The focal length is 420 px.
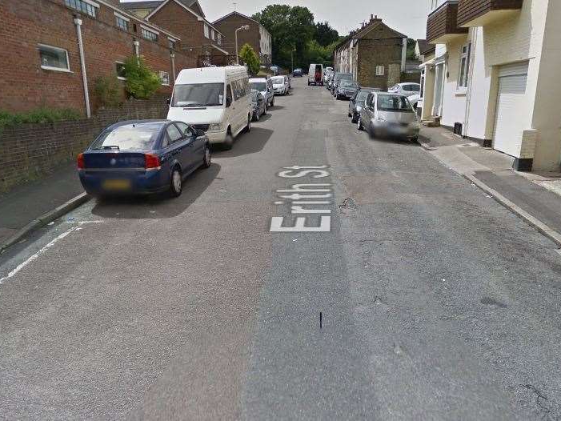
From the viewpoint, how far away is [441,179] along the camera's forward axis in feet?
31.4

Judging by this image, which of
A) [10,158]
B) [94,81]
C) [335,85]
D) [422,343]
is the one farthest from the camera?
[335,85]

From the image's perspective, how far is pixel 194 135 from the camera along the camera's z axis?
9.84 meters

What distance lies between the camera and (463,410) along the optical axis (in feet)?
9.19

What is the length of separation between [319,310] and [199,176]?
21.8ft

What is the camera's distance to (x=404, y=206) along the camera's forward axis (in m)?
7.50

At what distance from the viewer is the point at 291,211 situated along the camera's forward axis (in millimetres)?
7185

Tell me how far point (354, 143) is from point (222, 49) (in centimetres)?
3911

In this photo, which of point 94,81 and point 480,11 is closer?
point 480,11

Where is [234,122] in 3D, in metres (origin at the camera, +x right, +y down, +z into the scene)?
(-1.56, -2.97, 13.99)

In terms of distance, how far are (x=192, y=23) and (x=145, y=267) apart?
39446 mm

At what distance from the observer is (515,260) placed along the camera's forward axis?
17.4 ft

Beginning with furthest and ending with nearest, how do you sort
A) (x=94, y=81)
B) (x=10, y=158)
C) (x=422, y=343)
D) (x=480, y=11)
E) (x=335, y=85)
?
(x=335, y=85), (x=94, y=81), (x=480, y=11), (x=10, y=158), (x=422, y=343)

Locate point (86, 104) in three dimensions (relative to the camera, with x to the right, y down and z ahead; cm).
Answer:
(-658, -359, 1399)

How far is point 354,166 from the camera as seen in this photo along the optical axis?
10738mm

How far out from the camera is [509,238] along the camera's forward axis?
6060mm

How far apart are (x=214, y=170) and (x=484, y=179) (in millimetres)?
6327

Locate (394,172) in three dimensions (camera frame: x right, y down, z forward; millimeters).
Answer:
(2760, -919, 10155)

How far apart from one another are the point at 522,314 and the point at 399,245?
74.5 inches

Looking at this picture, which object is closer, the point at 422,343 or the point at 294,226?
the point at 422,343

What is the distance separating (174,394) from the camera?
2.95m

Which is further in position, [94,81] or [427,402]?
[94,81]

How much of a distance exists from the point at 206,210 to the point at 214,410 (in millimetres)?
4854
